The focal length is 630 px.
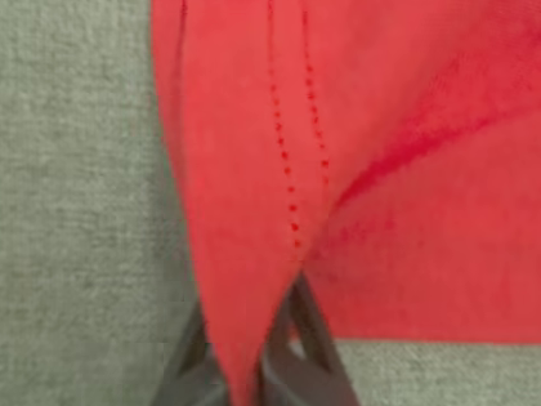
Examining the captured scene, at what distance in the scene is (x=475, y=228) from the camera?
10.1 centimetres

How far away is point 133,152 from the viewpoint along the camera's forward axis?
8.6cm

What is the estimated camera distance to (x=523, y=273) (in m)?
0.104

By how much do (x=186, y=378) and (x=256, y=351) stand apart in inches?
0.42

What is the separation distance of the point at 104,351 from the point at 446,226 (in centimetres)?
5.5

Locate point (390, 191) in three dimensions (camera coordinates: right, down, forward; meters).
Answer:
(0.018, -0.002, 0.097)

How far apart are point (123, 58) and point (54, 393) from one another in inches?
1.86

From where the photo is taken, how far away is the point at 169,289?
8.7 cm

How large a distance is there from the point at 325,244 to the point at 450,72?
0.111 ft

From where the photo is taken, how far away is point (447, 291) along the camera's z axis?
10.1cm

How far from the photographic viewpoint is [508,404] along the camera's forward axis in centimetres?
10.4

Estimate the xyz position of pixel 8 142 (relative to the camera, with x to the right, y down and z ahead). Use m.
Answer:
(-0.035, -0.008, 0.082)

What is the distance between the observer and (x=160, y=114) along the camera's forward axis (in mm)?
88

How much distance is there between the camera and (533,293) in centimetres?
10.5

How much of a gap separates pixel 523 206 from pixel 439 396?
3.3 cm

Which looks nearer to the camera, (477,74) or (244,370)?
(244,370)

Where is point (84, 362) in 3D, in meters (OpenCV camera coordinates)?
(-0.026, 0.022, 0.085)

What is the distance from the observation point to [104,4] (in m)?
0.087

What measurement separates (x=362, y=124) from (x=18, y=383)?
0.200 feet
